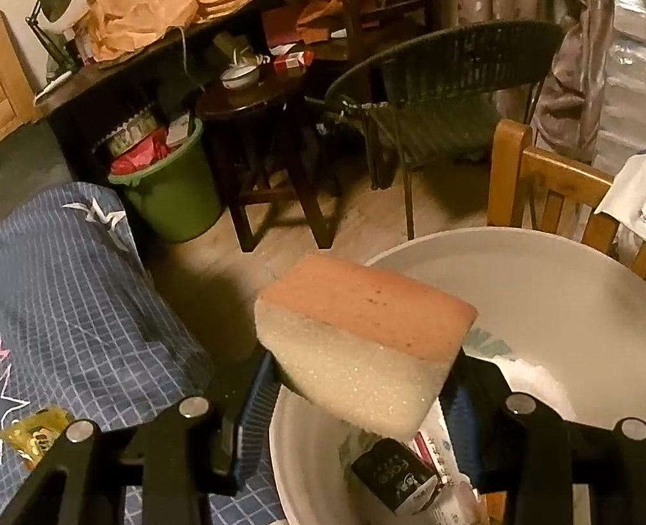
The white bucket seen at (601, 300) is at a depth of 22 centimetres.
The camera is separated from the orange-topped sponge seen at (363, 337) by 9 centimetres.
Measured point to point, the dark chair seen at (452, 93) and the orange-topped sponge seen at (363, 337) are 64 centimetres apart.
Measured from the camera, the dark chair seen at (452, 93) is 61 centimetres away.
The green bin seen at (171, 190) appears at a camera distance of 111 centimetres.
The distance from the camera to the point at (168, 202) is 113 centimetres.
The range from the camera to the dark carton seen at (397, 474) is 29 centimetres.
